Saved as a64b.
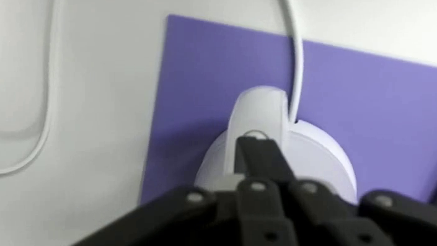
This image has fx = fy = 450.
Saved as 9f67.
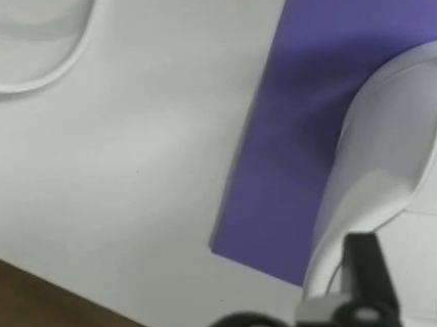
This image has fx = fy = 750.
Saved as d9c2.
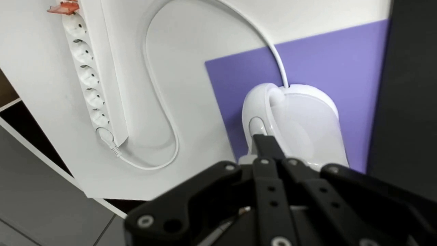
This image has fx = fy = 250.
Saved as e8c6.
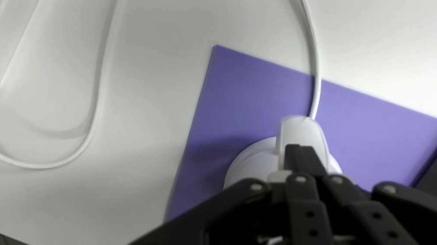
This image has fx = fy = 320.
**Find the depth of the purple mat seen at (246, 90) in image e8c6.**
approx. 331 millimetres

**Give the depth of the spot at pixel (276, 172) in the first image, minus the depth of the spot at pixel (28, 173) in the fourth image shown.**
-266 millimetres

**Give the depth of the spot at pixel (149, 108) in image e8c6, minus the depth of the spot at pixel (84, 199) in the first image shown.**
-102 millimetres

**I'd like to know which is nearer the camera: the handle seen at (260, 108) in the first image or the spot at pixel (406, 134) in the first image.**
the handle seen at (260, 108) in the first image

